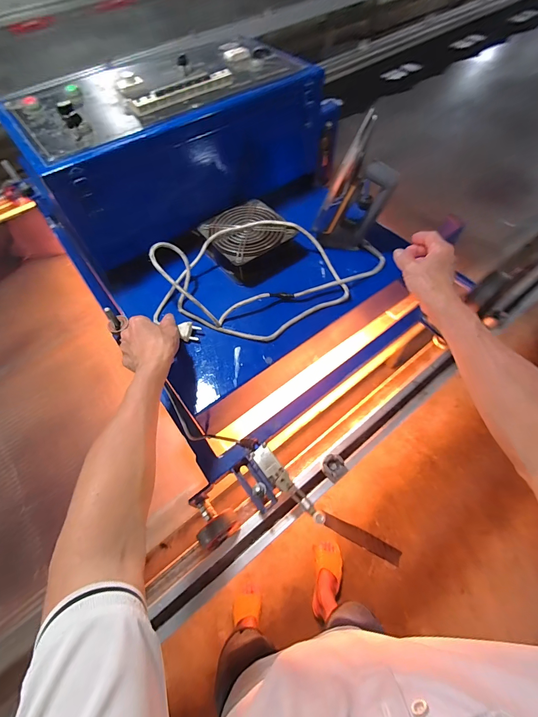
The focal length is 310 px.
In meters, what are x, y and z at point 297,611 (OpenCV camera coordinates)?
(0.096, 0.850, 1.052)

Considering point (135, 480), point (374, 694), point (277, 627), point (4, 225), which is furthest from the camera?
point (277, 627)

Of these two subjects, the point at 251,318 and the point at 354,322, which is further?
the point at 354,322

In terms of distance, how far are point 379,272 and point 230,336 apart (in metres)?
0.314

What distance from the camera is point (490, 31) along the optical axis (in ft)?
5.216

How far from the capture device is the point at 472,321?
387 millimetres

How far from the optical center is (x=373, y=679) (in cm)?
24.2

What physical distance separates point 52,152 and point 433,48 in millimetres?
1936

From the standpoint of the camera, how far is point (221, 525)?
20.03 inches

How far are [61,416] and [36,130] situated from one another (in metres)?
0.529

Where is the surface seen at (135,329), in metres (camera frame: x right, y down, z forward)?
(-0.190, -0.041, 0.445)

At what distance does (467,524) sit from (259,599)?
0.790 meters

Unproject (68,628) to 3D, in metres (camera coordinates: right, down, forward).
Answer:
(-0.128, 0.173, 0.200)

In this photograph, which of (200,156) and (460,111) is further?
(460,111)

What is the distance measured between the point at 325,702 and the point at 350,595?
1.061 metres

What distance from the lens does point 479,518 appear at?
3.706 ft

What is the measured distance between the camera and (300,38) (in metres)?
2.071

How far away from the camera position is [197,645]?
1.017m

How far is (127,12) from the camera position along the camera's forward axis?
1777 millimetres

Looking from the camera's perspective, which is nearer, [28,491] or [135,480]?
[135,480]

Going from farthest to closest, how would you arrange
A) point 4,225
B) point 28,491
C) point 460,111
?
point 460,111, point 4,225, point 28,491

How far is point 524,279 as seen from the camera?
2.462 ft

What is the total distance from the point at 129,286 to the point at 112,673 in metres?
0.564
